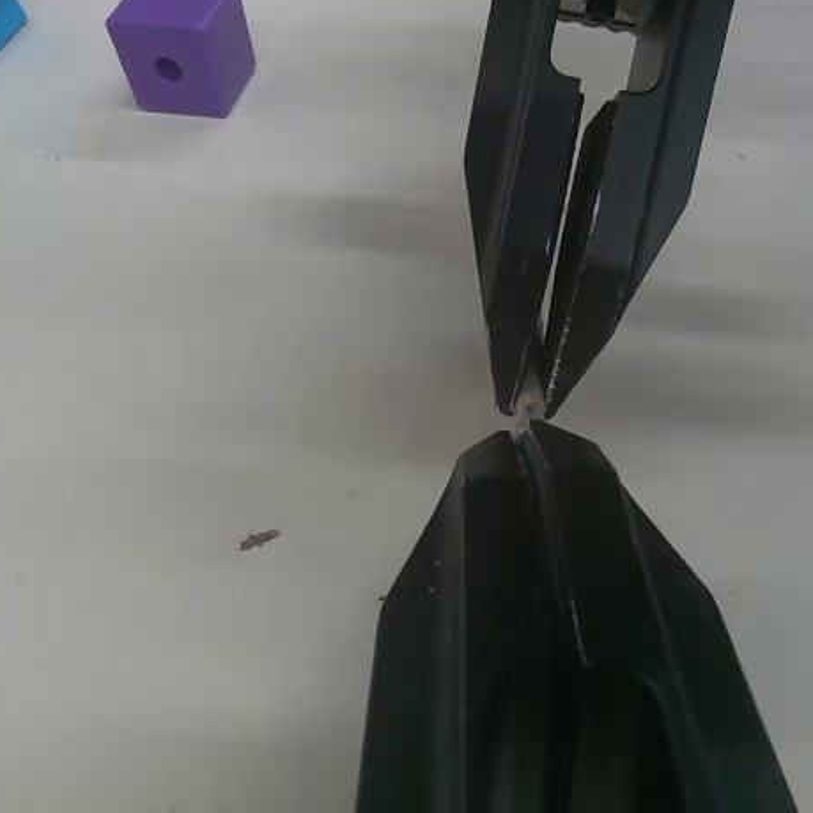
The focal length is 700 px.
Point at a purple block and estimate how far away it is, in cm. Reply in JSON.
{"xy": [178, 29], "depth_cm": 18.4}
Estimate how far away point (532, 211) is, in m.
0.099
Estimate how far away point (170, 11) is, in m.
0.187
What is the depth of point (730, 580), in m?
0.120
